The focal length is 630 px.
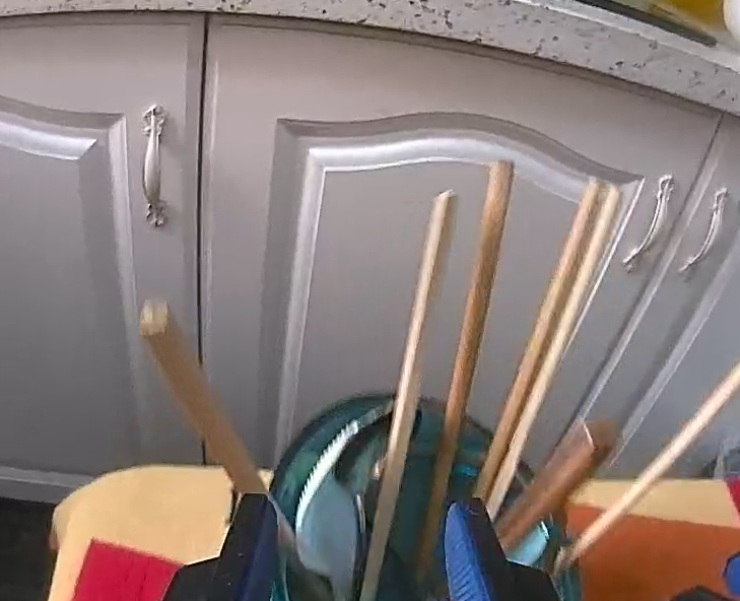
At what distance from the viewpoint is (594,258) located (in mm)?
205

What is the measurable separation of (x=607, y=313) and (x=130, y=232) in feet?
1.562

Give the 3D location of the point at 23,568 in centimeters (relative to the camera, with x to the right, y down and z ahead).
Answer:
(-47.7, 35.5, 70.5)

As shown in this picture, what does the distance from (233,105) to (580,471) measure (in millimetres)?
402

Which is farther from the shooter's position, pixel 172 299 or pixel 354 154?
pixel 172 299

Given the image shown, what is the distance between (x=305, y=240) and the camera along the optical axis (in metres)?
0.544

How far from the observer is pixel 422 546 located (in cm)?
25.0

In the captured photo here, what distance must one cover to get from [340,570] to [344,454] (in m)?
0.051

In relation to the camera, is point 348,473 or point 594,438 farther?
point 348,473

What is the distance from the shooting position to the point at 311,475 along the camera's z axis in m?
0.204

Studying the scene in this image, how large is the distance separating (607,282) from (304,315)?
30.4 cm

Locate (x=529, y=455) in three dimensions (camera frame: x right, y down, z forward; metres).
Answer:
(0.208, 0.198, 0.775)

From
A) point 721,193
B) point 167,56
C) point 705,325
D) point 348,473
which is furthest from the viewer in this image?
point 705,325

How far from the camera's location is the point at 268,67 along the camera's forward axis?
0.441 metres

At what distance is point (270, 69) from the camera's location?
44.3 cm

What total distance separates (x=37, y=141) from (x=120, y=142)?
7.3 cm

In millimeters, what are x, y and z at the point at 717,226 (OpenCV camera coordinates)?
(342, -80, 549)

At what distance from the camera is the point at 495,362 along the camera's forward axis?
660mm

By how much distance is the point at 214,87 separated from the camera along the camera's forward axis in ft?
1.467

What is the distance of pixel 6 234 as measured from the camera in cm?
50.0

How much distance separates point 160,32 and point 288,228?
0.201 meters

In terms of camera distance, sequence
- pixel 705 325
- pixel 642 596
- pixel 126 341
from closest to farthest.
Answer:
pixel 642 596, pixel 126 341, pixel 705 325

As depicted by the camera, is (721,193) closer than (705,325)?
Yes
